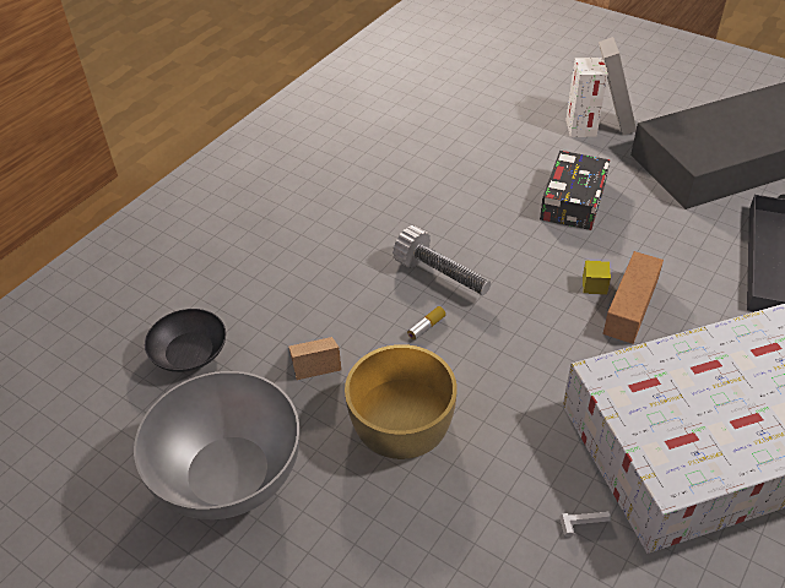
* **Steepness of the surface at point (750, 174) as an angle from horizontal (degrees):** 90
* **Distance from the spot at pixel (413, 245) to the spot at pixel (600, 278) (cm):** 22.0
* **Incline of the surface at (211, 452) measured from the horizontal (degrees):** 0
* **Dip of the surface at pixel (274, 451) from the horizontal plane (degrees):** 39
